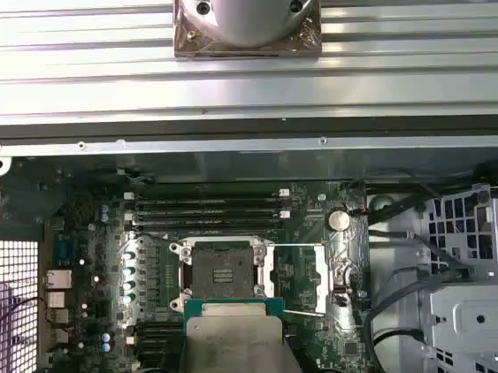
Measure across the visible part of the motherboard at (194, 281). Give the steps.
Real size ~ 28.3 cm
Endpoints: (71, 284), (369, 279)
Size in pixels = sqrt((369 - 71)**2 + (284 - 279)**2) = 298 px
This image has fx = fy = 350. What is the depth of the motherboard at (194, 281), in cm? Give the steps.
Distance from the camera = focal length * real size / size in pixels = 350 * 28.3 / 298 = 33.2 cm
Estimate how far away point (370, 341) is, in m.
0.33
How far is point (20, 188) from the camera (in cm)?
24.0
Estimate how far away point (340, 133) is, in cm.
19.8
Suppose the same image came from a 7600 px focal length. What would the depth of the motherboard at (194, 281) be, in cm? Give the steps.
Distance from the camera = focal length * real size / size in pixels = 7600 * 28.3 / 298 = 721.7 cm
